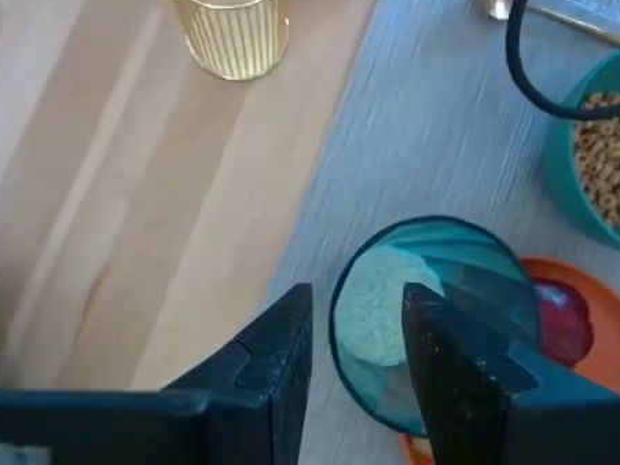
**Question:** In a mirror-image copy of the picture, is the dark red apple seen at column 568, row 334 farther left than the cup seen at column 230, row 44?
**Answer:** yes

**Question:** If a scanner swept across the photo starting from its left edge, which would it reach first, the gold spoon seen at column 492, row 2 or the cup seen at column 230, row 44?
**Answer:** the cup

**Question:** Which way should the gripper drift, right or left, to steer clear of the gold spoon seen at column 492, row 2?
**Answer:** left

